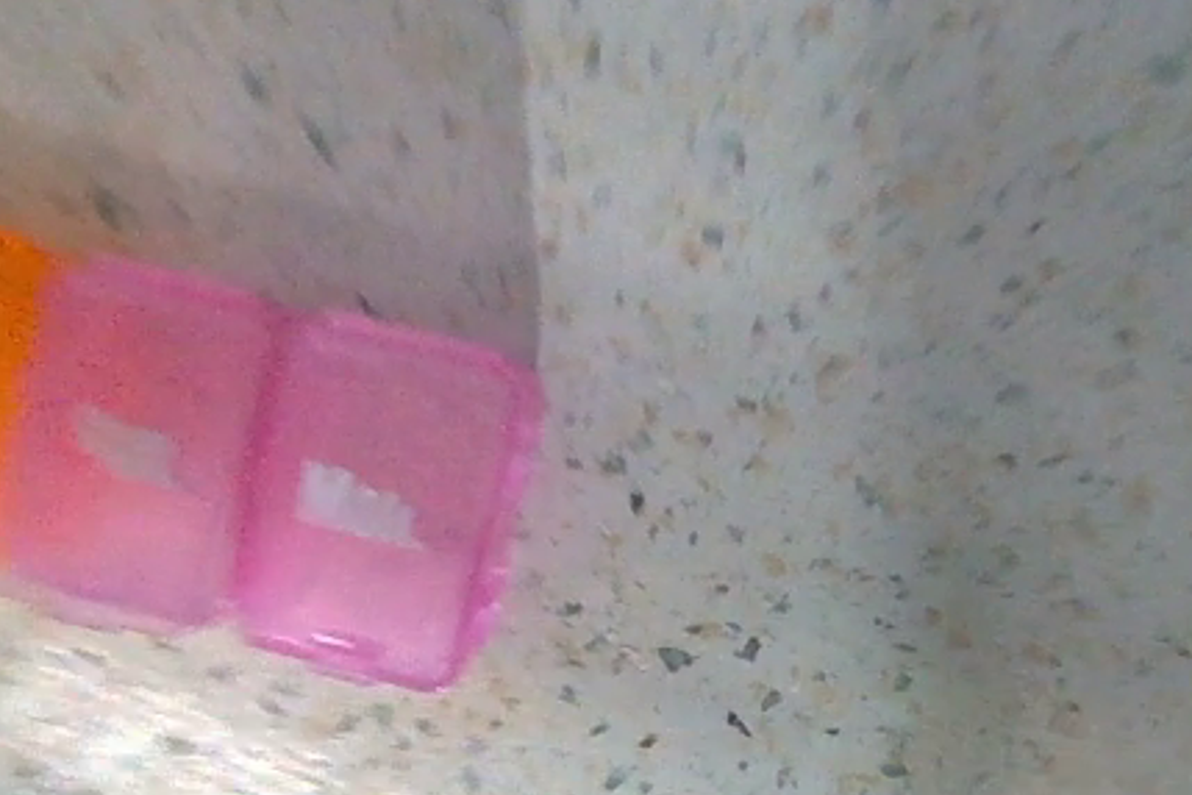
- the pink box seen at 398,435 - width: 29 mm
